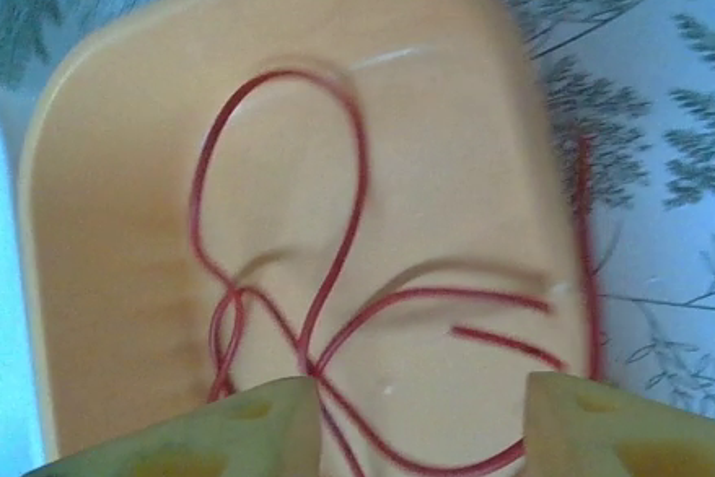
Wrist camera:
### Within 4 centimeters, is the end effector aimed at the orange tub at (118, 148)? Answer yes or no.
no

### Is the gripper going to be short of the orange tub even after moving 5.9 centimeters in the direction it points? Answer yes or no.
yes

